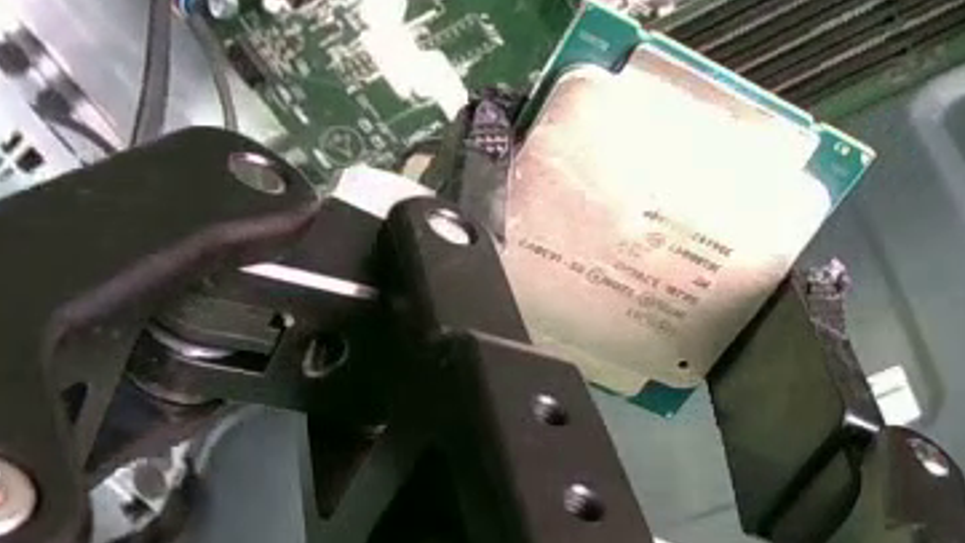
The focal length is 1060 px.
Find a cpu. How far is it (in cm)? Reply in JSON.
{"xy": [672, 228], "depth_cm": 14.7}
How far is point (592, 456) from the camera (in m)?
0.09
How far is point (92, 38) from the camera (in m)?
0.30
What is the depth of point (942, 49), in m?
0.28
